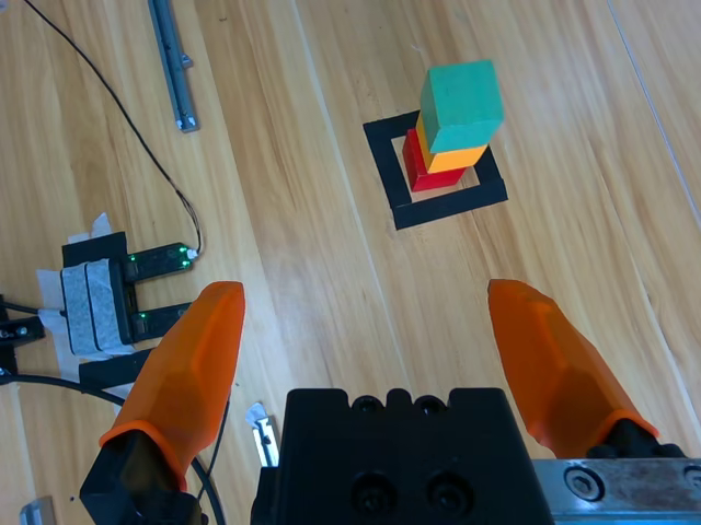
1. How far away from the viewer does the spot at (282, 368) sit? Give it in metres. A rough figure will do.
0.36 metres
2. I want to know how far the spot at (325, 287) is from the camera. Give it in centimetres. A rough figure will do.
37 centimetres
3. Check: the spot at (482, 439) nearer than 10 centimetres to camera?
Yes
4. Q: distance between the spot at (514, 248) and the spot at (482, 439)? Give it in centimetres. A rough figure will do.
32 centimetres
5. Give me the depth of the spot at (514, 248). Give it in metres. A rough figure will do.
0.37 metres
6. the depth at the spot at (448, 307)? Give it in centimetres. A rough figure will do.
36 centimetres
